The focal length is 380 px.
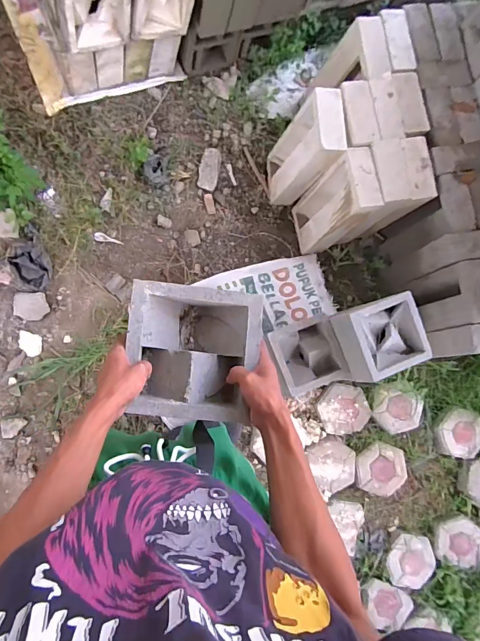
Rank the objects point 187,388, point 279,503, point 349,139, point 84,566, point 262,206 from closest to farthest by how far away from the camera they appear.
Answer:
point 84,566, point 279,503, point 187,388, point 349,139, point 262,206

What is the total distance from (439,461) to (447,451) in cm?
4.7

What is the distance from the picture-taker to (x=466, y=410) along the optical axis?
157.0 cm

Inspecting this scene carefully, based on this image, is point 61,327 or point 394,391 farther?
point 394,391

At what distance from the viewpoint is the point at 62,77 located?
140.0cm

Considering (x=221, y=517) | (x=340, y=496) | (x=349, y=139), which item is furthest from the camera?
(x=340, y=496)

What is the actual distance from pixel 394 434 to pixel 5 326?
1535 mm

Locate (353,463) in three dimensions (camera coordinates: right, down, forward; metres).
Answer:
(0.420, 0.554, 1.471)

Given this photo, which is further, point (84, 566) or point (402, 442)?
point (402, 442)

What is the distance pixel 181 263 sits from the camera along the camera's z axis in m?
1.499

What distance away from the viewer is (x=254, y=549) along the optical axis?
0.298 metres

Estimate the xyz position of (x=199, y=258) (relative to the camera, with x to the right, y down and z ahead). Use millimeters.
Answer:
(-170, -234, 1521)

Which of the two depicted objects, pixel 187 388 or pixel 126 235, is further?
pixel 126 235

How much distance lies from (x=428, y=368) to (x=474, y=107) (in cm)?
87.2

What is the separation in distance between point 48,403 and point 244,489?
1.106 meters

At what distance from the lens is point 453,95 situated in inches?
54.93

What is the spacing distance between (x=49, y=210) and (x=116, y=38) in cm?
58.7

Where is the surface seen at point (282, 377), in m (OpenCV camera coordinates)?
(0.115, 0.173, 1.115)

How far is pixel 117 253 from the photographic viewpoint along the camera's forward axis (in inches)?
57.50

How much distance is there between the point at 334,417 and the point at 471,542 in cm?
70.9

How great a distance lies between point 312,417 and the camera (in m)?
1.488

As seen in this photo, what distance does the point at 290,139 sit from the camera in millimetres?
1456

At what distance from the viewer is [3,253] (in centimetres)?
133.6
